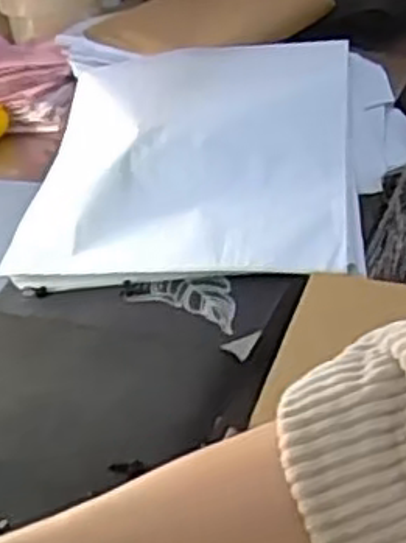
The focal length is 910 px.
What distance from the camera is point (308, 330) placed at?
0.70 m

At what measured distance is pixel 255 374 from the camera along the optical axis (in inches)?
27.10

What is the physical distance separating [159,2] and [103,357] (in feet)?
2.41

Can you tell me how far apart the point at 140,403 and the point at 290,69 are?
1.584 ft

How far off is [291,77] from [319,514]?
0.70 meters

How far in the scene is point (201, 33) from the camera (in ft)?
4.20

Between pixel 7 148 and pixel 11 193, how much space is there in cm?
13.6

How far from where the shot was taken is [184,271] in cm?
79.9

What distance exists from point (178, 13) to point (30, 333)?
2.240 ft

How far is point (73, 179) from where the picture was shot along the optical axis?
2.916 ft

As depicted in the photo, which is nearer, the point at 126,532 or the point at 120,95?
the point at 126,532

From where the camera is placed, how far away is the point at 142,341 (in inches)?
28.75

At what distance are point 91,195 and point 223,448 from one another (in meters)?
0.52

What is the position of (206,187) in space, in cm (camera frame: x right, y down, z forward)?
(0.3, -8.1, 88.0)

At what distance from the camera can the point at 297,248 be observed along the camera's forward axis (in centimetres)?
80.9

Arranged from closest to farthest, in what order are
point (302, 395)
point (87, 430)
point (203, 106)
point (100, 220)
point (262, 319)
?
point (302, 395), point (87, 430), point (262, 319), point (100, 220), point (203, 106)

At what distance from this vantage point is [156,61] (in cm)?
106.4

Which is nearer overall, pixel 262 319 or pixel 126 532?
pixel 126 532

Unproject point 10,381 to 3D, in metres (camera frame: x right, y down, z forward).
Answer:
(-0.139, 0.078, 0.703)

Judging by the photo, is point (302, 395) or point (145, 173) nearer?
point (302, 395)

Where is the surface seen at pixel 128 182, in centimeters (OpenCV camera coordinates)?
(-7.1, -8.5, 88.1)

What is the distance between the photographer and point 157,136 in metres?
0.92

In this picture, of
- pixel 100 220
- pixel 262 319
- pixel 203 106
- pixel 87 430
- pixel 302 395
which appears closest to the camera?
pixel 302 395
